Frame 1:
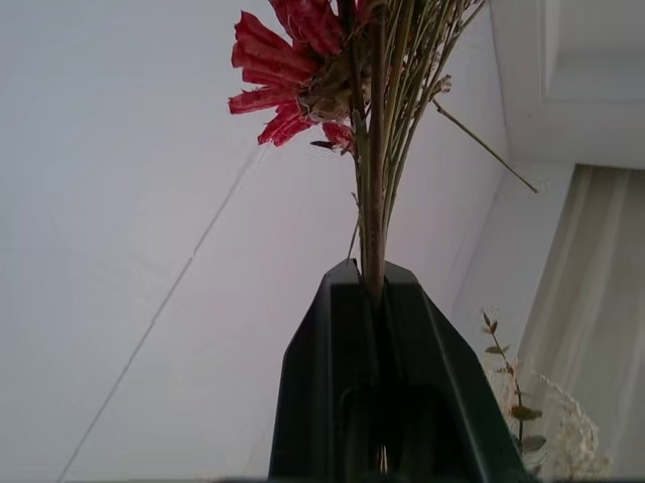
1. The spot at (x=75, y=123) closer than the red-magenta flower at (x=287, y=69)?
No.
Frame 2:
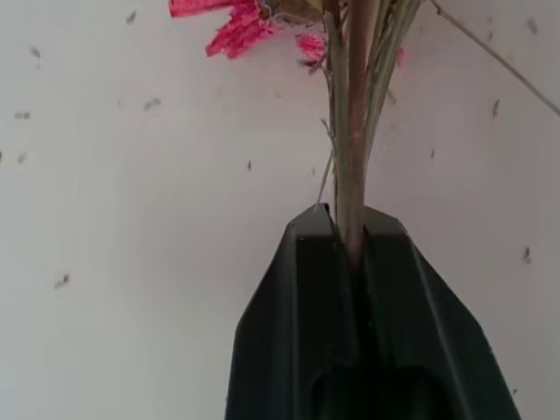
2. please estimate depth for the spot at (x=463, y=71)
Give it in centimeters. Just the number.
13.2
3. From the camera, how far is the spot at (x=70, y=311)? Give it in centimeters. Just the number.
12.6
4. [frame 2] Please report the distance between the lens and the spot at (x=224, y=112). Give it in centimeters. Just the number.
13.5
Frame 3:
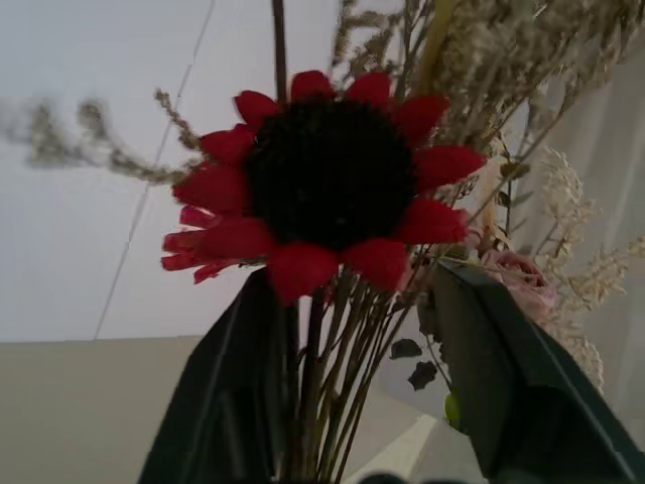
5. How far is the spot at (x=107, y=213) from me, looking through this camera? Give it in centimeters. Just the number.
54.9
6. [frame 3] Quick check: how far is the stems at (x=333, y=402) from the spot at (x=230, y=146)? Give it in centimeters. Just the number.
8.5
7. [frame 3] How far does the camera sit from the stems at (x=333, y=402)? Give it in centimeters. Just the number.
12.6
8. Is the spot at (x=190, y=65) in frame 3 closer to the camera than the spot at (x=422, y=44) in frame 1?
No.
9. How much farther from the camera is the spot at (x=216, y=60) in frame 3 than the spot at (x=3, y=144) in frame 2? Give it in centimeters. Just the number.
44.9
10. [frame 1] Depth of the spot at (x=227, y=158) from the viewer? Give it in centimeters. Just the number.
60.3
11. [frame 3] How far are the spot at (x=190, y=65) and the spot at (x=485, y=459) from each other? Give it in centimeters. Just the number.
61.5
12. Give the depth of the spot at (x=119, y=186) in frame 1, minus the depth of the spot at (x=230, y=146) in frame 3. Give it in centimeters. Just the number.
41.0
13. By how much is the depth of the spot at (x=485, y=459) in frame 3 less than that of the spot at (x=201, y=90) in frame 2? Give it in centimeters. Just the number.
6.2
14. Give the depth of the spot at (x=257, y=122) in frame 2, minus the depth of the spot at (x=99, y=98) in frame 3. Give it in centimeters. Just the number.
-35.5
